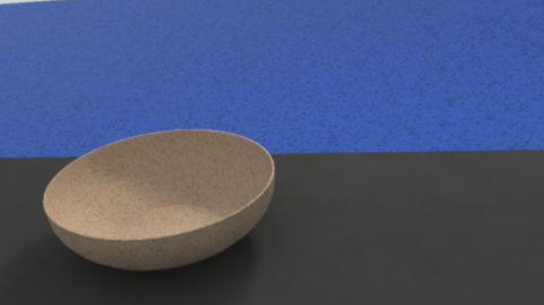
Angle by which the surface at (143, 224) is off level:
0 degrees
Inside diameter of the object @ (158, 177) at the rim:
228 mm
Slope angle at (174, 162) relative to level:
52 degrees
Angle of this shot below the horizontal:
26 degrees
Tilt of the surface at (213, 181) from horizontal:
35 degrees
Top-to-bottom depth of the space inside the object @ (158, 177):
65 mm
